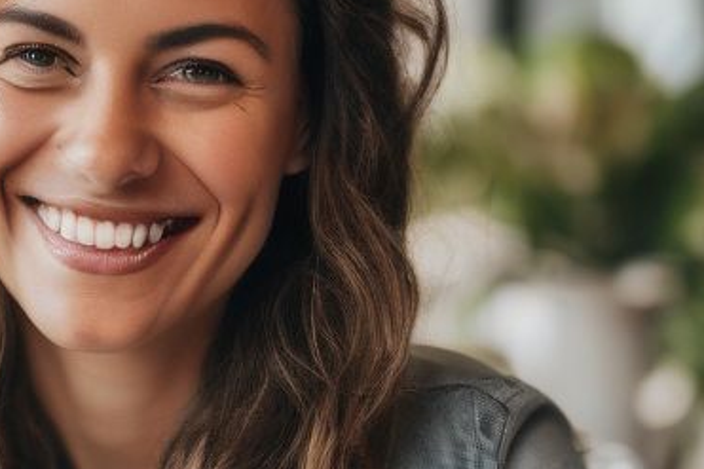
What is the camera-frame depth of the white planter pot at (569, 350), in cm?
293.0
